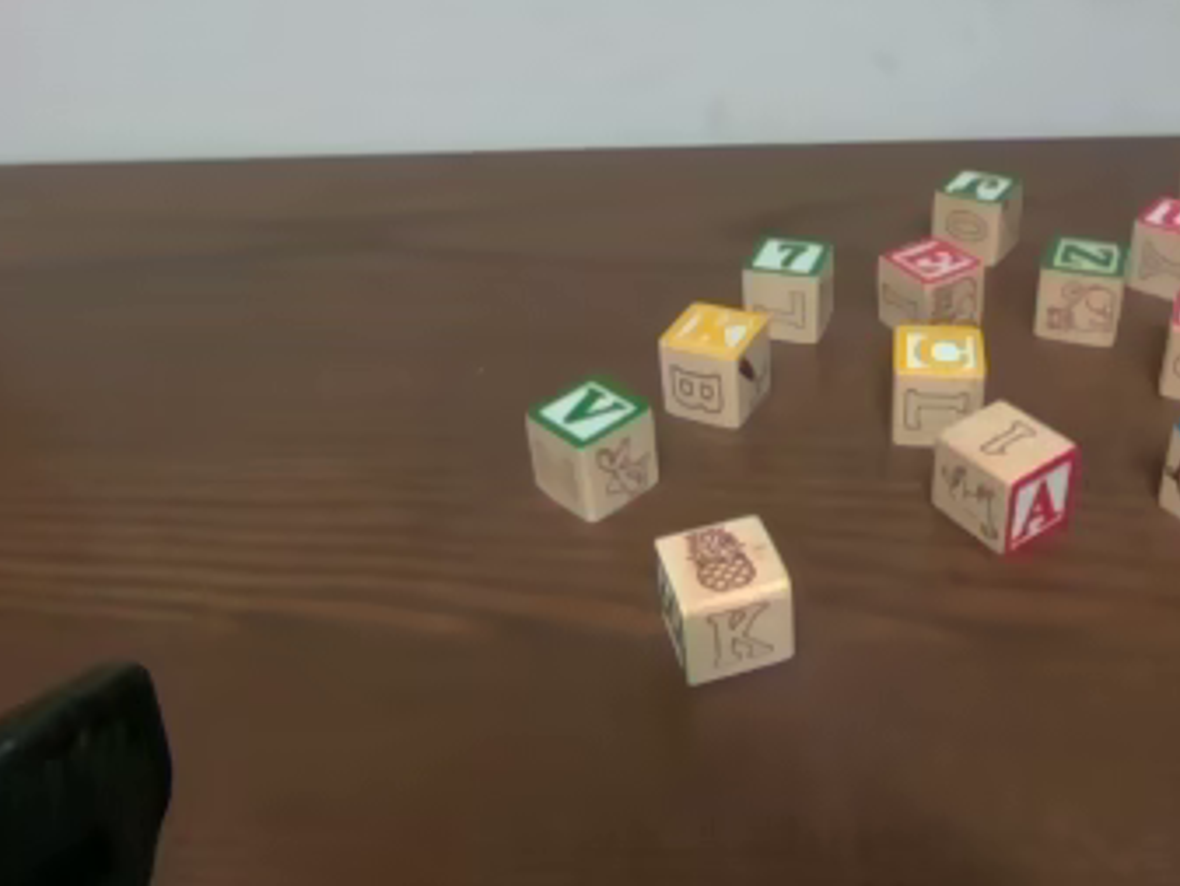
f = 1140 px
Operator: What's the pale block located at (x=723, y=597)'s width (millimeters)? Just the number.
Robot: 33
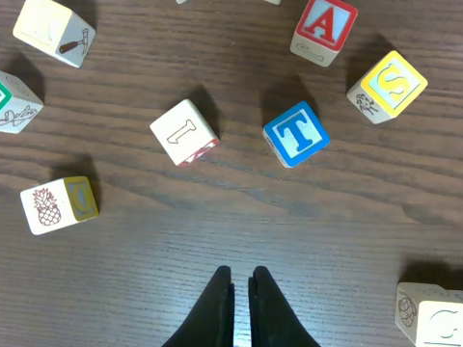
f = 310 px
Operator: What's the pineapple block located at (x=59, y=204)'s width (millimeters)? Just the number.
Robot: 30
